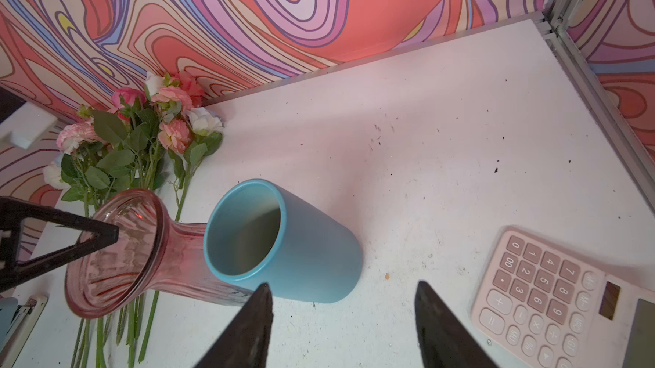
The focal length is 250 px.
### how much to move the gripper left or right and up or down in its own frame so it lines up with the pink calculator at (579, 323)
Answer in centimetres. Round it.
Move the gripper 24cm right and 17cm down.

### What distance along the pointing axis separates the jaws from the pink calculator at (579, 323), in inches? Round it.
4in forward.

